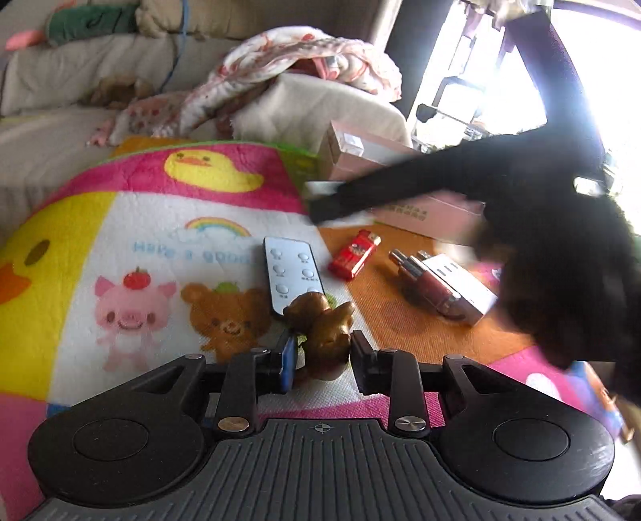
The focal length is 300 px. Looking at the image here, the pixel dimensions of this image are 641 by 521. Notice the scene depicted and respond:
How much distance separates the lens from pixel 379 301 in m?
0.224

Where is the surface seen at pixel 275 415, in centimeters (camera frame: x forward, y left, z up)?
(12.8, 2.2, -7.2)

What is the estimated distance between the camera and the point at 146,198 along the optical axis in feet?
0.740

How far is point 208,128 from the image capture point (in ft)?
1.462

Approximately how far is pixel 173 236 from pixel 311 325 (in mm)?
131

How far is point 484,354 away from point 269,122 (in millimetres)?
434

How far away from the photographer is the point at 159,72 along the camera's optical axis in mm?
743

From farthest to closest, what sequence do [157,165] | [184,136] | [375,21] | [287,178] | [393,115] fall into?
1. [375,21]
2. [393,115]
3. [184,136]
4. [287,178]
5. [157,165]

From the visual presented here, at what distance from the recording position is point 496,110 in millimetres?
2064

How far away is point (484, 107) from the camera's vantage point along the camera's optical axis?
2.132m

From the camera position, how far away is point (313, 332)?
13.2 cm

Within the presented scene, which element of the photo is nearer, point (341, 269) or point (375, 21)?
point (341, 269)

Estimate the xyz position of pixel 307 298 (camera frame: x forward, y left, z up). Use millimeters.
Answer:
(142, 7, -16)

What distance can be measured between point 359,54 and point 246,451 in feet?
1.923

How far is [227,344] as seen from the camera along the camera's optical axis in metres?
0.151

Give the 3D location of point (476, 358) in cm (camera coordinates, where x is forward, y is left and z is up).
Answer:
(20.2, -12.1, -7.2)

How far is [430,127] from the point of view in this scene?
242.3 centimetres

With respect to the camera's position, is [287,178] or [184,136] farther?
[184,136]

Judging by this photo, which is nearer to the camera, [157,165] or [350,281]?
[350,281]

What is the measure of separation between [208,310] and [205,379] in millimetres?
84

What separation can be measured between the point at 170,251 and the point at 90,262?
0.059m

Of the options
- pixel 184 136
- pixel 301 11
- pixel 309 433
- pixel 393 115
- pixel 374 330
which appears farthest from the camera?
pixel 301 11

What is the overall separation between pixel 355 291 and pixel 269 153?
0.286 m
